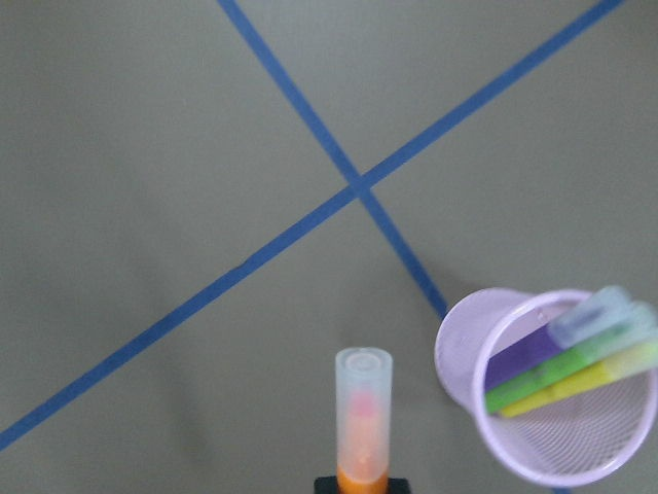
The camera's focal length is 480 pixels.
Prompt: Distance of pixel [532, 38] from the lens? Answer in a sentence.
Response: The distance between the lens and pixel [532, 38] is 32.3cm.

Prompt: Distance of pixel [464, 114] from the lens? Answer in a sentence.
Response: The distance between the lens and pixel [464, 114] is 32.2cm.

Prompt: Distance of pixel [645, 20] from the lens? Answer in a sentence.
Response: The distance between the lens and pixel [645, 20] is 32.3cm.

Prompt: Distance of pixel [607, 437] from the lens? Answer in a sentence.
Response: The distance between the lens and pixel [607, 437] is 23.1cm.

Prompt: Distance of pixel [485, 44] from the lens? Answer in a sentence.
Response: The distance between the lens and pixel [485, 44] is 32.2cm.

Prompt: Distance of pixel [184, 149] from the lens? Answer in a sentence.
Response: The distance between the lens and pixel [184, 149] is 32.0cm.

